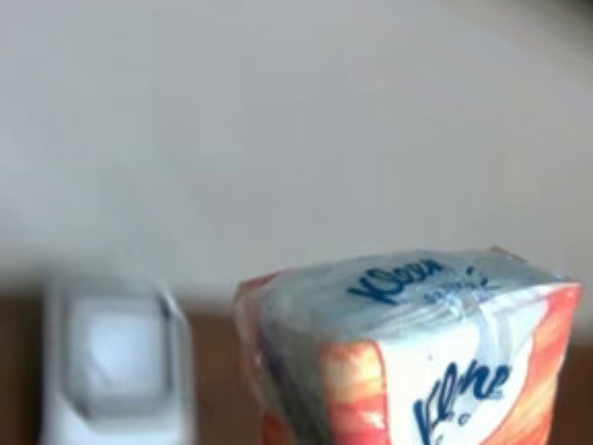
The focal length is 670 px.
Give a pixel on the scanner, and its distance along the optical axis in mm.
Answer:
(112,390), 436 mm

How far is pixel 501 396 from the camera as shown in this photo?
0.095 metres

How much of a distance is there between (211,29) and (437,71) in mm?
168

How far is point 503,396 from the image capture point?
0.313 ft

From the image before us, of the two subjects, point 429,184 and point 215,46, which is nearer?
point 215,46

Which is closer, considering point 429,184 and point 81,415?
point 81,415

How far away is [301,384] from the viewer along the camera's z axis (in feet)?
0.296

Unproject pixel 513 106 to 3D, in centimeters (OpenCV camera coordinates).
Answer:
(17.7, -9.5, 53.2)

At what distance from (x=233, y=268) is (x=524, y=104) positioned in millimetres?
284

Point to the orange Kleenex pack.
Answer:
(416, 378)

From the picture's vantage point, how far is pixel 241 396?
568 mm

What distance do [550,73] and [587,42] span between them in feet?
0.116

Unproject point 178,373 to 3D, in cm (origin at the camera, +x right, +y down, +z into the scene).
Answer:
(-7.9, 10.3, 46.3)

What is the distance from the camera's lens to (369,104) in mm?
484

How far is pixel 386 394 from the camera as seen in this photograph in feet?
0.261

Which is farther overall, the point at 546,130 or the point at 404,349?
the point at 546,130

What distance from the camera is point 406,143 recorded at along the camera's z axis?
53.0cm

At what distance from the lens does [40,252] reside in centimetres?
51.0

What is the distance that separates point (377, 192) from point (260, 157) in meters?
0.121
